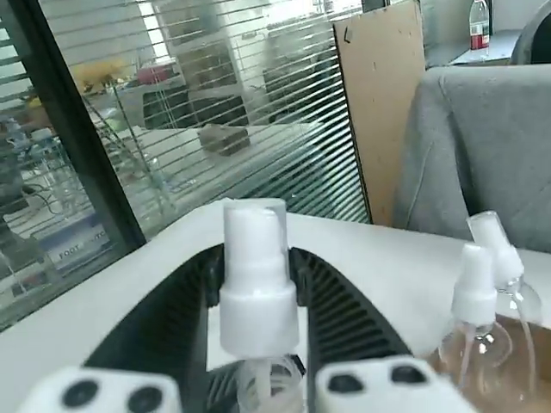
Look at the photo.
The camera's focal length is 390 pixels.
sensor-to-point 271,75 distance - 1058 mm
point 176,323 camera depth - 92 mm
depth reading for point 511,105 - 420 mm
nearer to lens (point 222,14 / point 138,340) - point 138,340
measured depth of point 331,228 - 626 mm
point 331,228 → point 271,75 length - 594 mm
